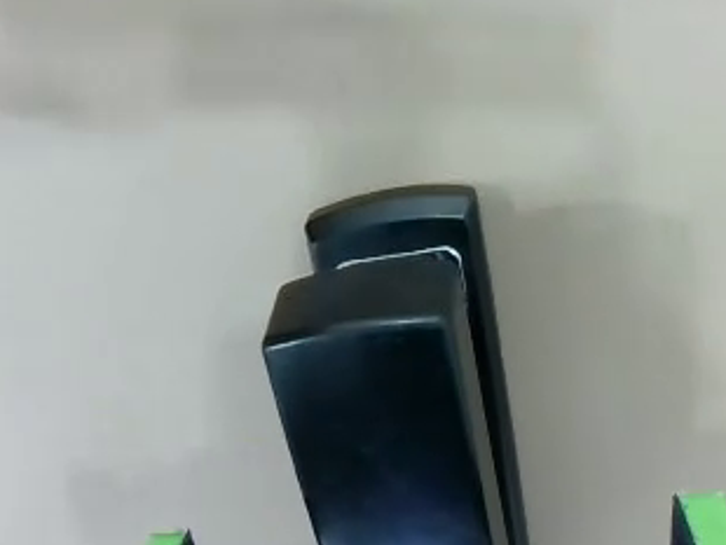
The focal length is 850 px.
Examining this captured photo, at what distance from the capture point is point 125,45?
0.529 ft

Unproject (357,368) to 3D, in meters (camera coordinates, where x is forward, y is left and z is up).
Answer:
(0.115, 0.001, -0.013)

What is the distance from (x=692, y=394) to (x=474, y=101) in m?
0.073

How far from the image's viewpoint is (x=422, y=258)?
0.127 metres

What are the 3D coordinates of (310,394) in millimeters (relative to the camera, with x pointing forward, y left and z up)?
(116, 7, -17)

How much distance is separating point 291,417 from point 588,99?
81 millimetres

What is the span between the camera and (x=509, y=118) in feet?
0.507

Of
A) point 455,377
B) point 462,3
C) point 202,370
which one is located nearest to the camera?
point 455,377

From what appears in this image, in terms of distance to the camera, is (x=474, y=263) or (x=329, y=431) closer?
(x=329, y=431)

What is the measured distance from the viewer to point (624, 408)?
6.50 inches

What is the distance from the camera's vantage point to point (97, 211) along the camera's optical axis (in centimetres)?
17.1

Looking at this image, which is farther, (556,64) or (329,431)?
(556,64)

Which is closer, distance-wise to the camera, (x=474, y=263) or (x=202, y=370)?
(x=474, y=263)

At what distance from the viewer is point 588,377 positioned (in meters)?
0.165

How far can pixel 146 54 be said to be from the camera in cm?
16.1

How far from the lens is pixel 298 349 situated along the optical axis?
0.115 m

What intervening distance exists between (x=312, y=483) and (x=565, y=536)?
0.078 m

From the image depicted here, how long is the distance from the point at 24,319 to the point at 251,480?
0.062 metres

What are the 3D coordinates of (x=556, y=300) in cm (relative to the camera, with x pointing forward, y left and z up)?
(16.2, -3.7, -0.5)

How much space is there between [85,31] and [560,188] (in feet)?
0.325

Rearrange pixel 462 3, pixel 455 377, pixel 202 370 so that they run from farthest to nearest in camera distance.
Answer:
pixel 202 370, pixel 462 3, pixel 455 377

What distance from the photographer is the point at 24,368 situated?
0.183 m

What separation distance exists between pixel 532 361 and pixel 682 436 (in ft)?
0.119
